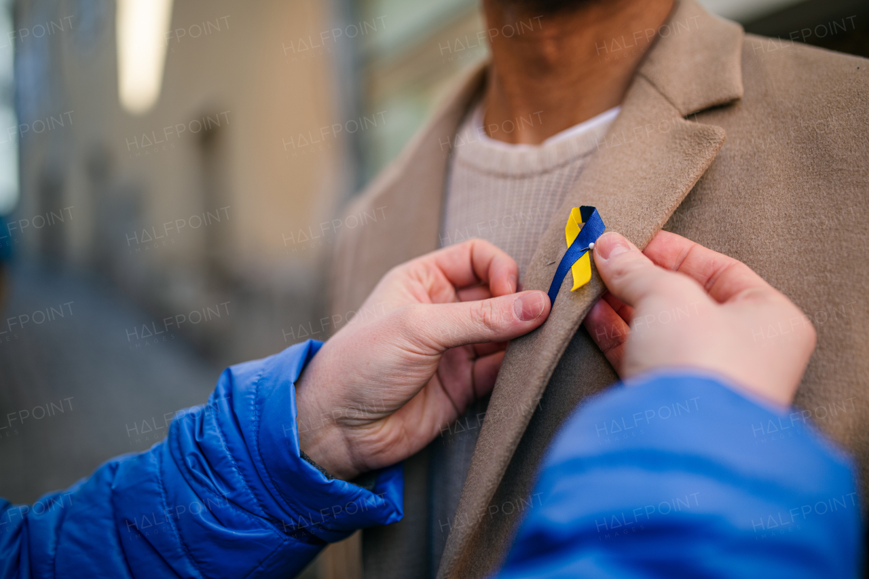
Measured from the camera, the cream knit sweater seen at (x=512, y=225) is 32.3 centimetres away.
